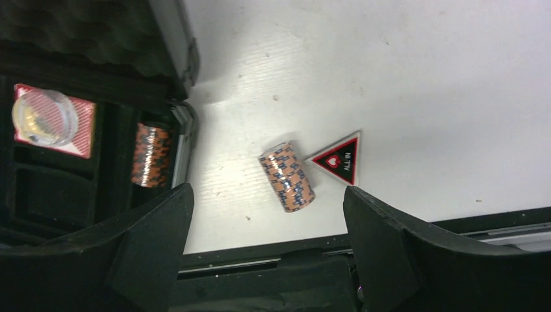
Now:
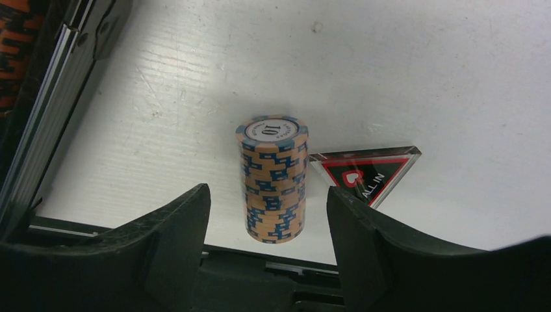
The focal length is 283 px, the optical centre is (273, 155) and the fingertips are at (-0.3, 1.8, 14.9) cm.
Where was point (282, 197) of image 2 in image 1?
[289, 178]
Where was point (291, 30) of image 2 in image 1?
[265, 104]
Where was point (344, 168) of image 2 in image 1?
[325, 157]
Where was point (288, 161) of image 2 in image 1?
[283, 158]
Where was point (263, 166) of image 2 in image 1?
[273, 165]
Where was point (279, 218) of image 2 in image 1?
[294, 191]
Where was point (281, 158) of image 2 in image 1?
[278, 157]
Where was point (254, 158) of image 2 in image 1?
[267, 163]
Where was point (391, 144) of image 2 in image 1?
[345, 134]
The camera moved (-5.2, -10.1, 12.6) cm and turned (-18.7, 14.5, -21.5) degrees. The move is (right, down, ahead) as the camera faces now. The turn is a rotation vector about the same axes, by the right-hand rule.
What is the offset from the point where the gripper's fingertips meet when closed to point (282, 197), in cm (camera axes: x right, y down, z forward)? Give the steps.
Same point in image 1: (289, 178)
Lens distortion: small
Corrected for the turn = (289, 178) rotated by (18.7, -14.5, 21.5) degrees = (225, 76)
Parallax in y = 76 - 197 = -121 px
Pixels from centre = 76 - 155 = -79 px
Depth = (focal length * move down - pixels from centre * move ahead) / parallax = (283 * (-10.1) - (-79) * 12.6) / (-121) = (-2858.3 - (-995.4)) / (-121) = -1862.9 / (-121) = 15.4 cm
Right of the camera = (x - centre x) * depth / focal length = (282 - 273) * 15.4 / 283 = 0.5 cm
Down from the camera = (y - centre y) * depth / focal length = (197 - 155) * 15.4 / 283 = 2.3 cm
From the fingertips = (right, down, depth) - fingertips = (0.5, 2.3, 15.4) - (-0.3, 1.8, 14.9) = (0.8, 0.5, 0.5) cm
Is that point where the fingertips would close? yes
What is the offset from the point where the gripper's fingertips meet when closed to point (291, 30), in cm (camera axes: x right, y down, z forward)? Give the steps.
Same point in image 1: (265, 104)
Lens distortion: small
Corrected for the turn = (265, 104) rotated by (18.7, -14.5, 21.5) degrees = (229, -17)
Parallax in x = 229 - 291 = -62 px
Pixels from centre = 229 - 273 = -44 px
Depth = (focal length * move right - pixels from centre * move ahead) / parallax = (283 * (-5.2) - (-44) * 12.6) / (-62) = (-1471.6 - (-554.4)) / (-62) = -917.2 / (-62) = 14.8 cm
Right of the camera = (x - centre x) * depth / focal length = (291 - 273) * 14.8 / 283 = 0.9 cm
Down from the camera = (y - centre y) * depth / focal length = (30 - 155) * 14.8 / 283 = -6.5 cm
From the fingertips = (right, down, depth) - fingertips = (0.9, -6.5, 14.8) - (-0.3, 1.8, 14.9) = (1.2, -8.3, -0.1) cm
Is that point where the fingertips would close? no
